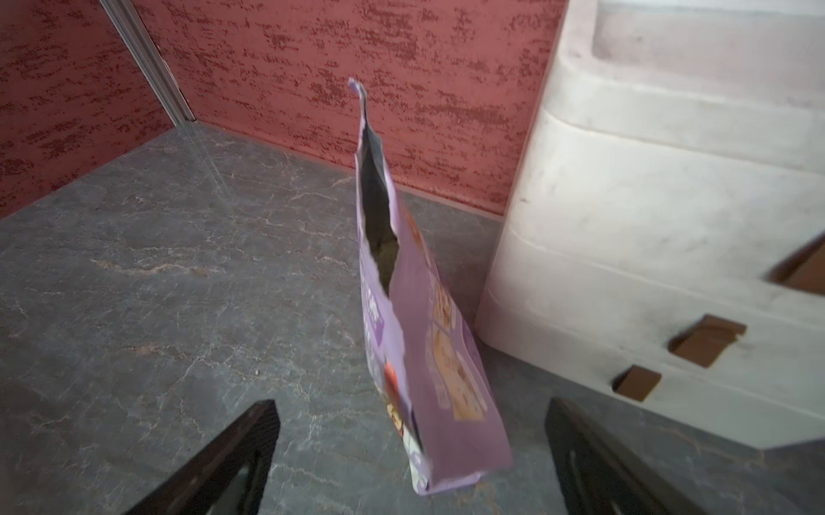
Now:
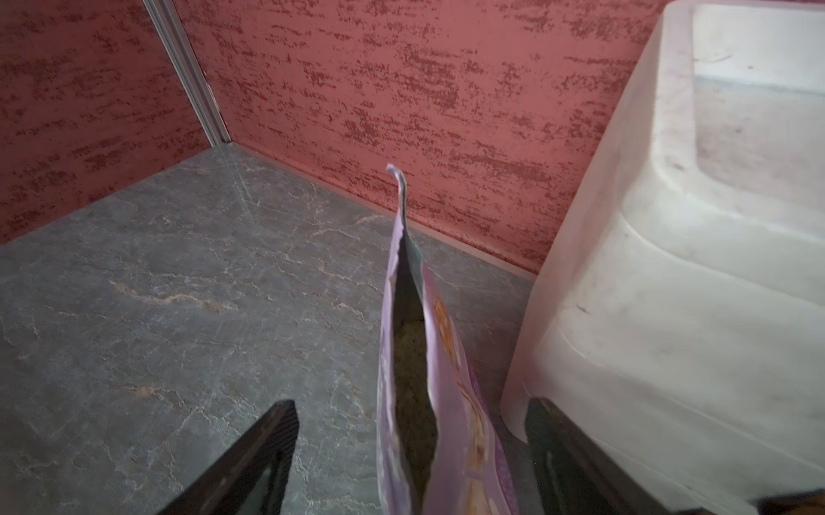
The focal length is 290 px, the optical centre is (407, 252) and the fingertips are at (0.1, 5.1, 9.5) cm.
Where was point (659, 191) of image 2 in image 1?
[563, 76]
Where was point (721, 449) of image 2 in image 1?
[636, 301]
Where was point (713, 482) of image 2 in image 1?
[636, 336]
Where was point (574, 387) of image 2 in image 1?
[527, 278]
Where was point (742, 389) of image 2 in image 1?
[641, 240]
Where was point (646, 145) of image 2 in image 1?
[557, 45]
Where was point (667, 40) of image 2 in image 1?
out of view
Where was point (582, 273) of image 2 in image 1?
[522, 169]
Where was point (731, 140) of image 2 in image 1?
[631, 45]
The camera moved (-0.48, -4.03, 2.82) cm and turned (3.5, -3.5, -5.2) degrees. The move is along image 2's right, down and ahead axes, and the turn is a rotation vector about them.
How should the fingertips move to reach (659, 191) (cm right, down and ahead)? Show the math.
In image 1: (563, 76)
Lens distortion: small, but non-square pixels can throw off triangulation
Depth by eye ≈ 10.5 cm
Right of the camera = (x − centre x) × depth ÷ focal length = (659 − 407) × 10.5 ÷ 290 = 9.1 cm
Down from the camera = (y − centre y) × depth ÷ focal length = (191 − 252) × 10.5 ÷ 290 = -2.2 cm
Offset = (right, down, depth) − fingertips = (9.1, -2.2, 10.5) − (0.1, 5.1, 9.5) = (9.0, -7.3, 1.0) cm
Between the fingers? no
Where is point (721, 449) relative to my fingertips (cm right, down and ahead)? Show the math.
In image 1: (636, 301)
Lens distortion: small, but non-square pixels can throw off triangulation
Depth by eye ≈ 15.1 cm
Right of the camera ≈ 16.4 cm
Down from the camera ≈ 9.6 cm
Offset = (right, down, depth) − fingertips = (16.4, 9.6, 15.1) − (0.1, 5.1, 9.5) = (16.3, 4.5, 5.6) cm
Between the fingers? no
